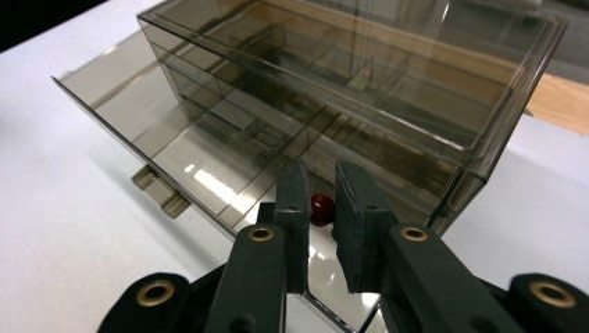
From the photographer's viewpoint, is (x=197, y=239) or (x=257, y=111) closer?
(x=257, y=111)

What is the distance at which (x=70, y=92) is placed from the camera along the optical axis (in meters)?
0.17

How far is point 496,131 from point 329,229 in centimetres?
12.4

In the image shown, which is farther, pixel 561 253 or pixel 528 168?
pixel 528 168

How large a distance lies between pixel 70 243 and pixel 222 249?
0.393 feet

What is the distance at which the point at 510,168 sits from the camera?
23.2 cm

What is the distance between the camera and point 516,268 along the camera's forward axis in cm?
19.0

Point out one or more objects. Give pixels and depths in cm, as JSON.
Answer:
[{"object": "small red bead", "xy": [320, 206], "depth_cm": 9.5}]

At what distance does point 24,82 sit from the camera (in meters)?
0.36

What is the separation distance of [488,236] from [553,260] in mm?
38

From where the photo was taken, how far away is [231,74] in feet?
0.59

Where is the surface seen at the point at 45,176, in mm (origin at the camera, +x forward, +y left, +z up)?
(268, 223, -10)

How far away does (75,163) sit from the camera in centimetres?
27.5

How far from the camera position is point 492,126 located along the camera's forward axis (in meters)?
0.12

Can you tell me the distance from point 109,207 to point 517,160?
0.33 metres

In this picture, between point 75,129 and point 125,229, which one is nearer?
point 125,229

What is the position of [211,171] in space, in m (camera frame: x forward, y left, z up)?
(0.256, 0.070, -0.004)

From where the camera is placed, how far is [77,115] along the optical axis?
1.032 feet
